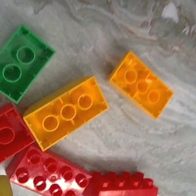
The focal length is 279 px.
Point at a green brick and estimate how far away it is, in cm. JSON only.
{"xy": [18, 63], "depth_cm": 20.2}
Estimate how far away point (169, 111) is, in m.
0.295
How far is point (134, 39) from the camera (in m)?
0.264
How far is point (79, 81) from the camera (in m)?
0.226
